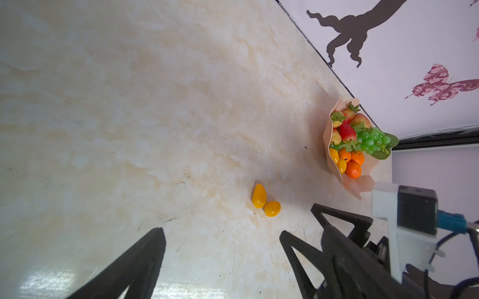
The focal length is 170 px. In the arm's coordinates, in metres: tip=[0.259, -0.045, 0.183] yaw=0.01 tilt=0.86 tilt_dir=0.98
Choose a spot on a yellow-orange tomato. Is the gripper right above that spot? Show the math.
Yellow-orange tomato: pixel (273, 207)
Going straight down, the gripper lands at: (174, 204)
Gap right in the picture ≈ 0.170 m
Gap up in the picture ≈ -0.014 m
Picture right, in the arm's axes = (cos(yaw), sin(yaw)) = (cos(0.01), sin(0.01)) = (1.000, 0.010)
Picture up, in the arm's axes = (-sin(yaw), cos(yaw)) = (-0.010, 1.000)
Move = gap right × picture right + gap up × picture up = 0.170 × (1.000, 0.010) + (-0.014) × (-0.010, 1.000) = (0.170, -0.012) m
New position = tip + move = (0.259, -0.045) + (0.170, -0.012) = (0.429, -0.057) m
Distance to move = √(0.170² + (-0.012)²) = 0.170 m
Lined up (within 0.02 m)? 0.170 ≥ 0.02, so no
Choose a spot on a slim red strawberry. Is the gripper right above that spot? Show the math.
Slim red strawberry: pixel (346, 131)
Going straight down, the gripper lands at: (174, 204)
Gap right in the picture ≈ 0.392 m
Gap up in the picture ≈ 0.144 m
Picture right, in the arm's axes = (cos(yaw), sin(yaw)) = (cos(0.01), sin(0.01)) = (1.000, 0.010)
Picture up, in the arm's axes = (-sin(yaw), cos(yaw)) = (-0.010, 1.000)
Move = gap right × picture right + gap up × picture up = 0.392 × (1.000, 0.010) + 0.144 × (-0.010, 1.000) = (0.391, 0.148) m
New position = tip + move = (0.259, -0.045) + (0.391, 0.148) = (0.650, 0.103) m
Distance to move = √(0.391² + 0.148²) = 0.418 m
Lined up (within 0.02 m)? 0.418 ≥ 0.02, so no
